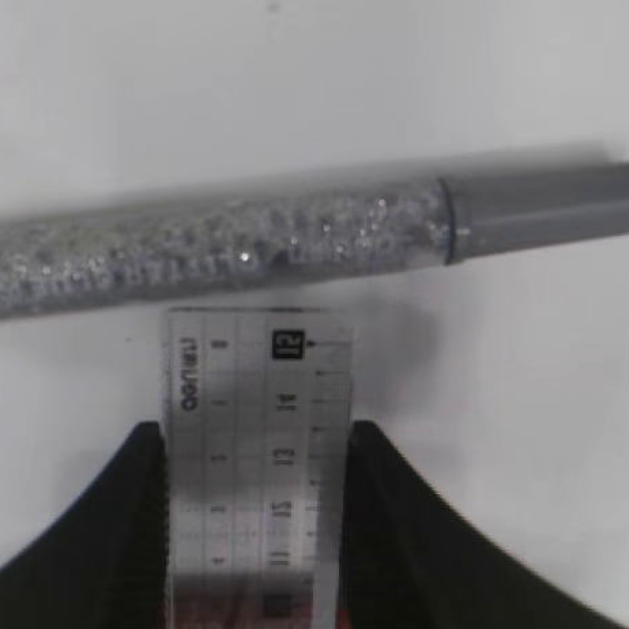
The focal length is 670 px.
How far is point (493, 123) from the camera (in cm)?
10.6
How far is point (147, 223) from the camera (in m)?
0.100
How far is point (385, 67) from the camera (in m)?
0.102
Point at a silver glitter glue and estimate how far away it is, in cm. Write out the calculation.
Location: (161, 257)
Edges: (234, 201), (244, 287)
Span in pixels = sqrt((244 - 234)^2 + (287 - 201)^2) = 87 px
True span ≈ 1.3 cm
Distance from the camera = focal length * true span / span in pixels = 670 * 1.3 / 87 = 10.0 cm
